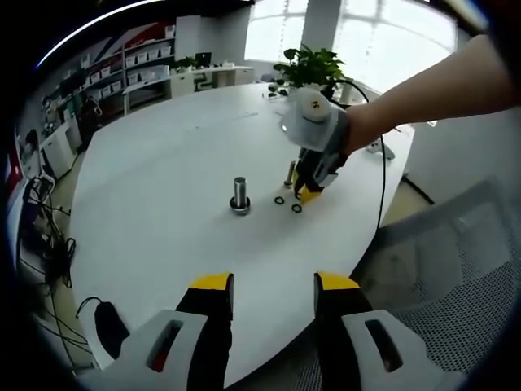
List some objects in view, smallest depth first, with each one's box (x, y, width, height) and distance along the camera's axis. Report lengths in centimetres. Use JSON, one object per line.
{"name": "large metal bolt", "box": [230, 177, 21, 39], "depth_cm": 27.9}
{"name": "small metal bolt", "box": [283, 160, 13, 28], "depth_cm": 35.1}
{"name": "green potted plant", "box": [269, 45, 77, 55], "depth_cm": 72.9}
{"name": "white cabinet", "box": [170, 72, 25, 26], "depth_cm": 209.0}
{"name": "black monitor", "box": [195, 52, 17, 16], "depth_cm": 252.3}
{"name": "white cabinet", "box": [235, 68, 19, 18], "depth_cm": 268.0}

